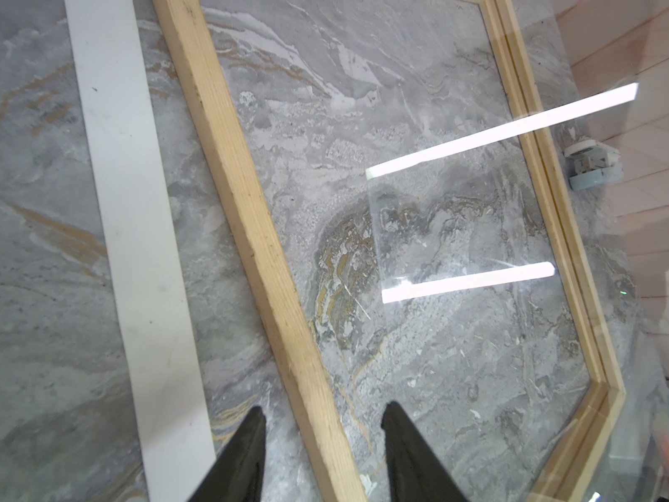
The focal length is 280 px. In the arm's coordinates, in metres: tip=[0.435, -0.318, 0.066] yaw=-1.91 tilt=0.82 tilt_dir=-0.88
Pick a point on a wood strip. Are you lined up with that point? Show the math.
Wood strip: pixel (186, 34)
Spot straight below the gripper: (272, 391)
Error right in the image: about -0.053 m
Error up in the image: about 0.149 m
Image right, in the arm's axes = (cos(yaw), sin(yaw)) = (cos(-1.91), sin(-1.91)) = (-0.333, -0.943)
Image up, in the arm's axes = (-sin(yaw), cos(yaw)) = (0.943, -0.333)
Move = error right * image right + error up * image up = -0.053 * (-0.333, -0.943) + 0.149 * (0.943, -0.333) = (0.158, 0.000) m
New position = tip + move = (0.435, -0.318) + (0.158, 0.000) = (0.593, -0.318) m
Distance to move = sqrt(0.158^2 + 0.000^2) = 0.158 m
Lined up (within 0.02 m)? 0.158 >= 0.02, so no
